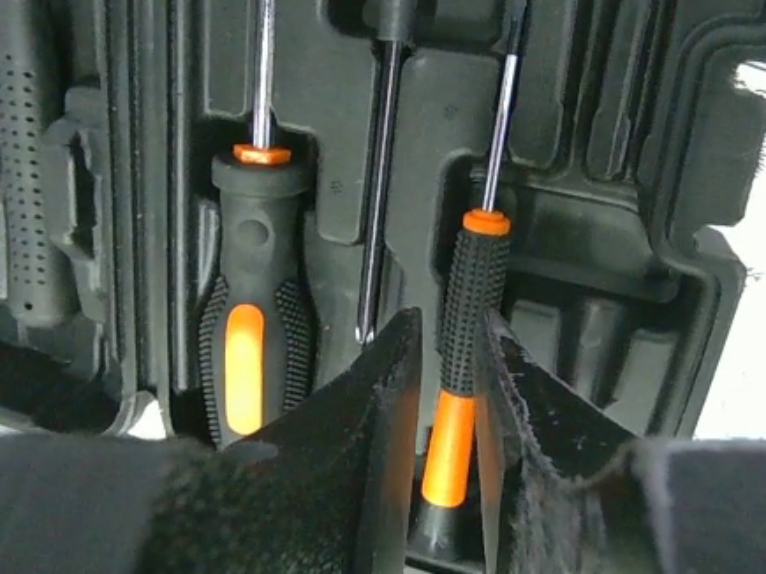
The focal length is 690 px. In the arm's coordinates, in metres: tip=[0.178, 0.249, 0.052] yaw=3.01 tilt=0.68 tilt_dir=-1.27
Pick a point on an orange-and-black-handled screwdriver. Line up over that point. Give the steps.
Orange-and-black-handled screwdriver: pixel (476, 277)
Spot straight below the gripper: (472, 299)
Error right in the picture ≈ 0.001 m
Error up in the picture ≈ 0.006 m
Picture right, in the arm's axes = (cos(yaw), sin(yaw)) = (cos(3.01), sin(3.01)) = (-0.991, 0.131)
Picture up, in the arm's axes = (-sin(yaw), cos(yaw)) = (-0.131, -0.991)
Move = error right * picture right + error up * picture up = 0.001 * (-0.991, 0.131) + 0.006 * (-0.131, -0.991) = (-0.002, -0.006) m
New position = tip + move = (0.178, 0.249) + (-0.002, -0.006) = (0.176, 0.243) m
Distance to move = sqrt((-0.002)^2 + (-0.006)^2) = 0.006 m
Already lined up (within 0.02 m)? 0.006 < 0.02, so yes
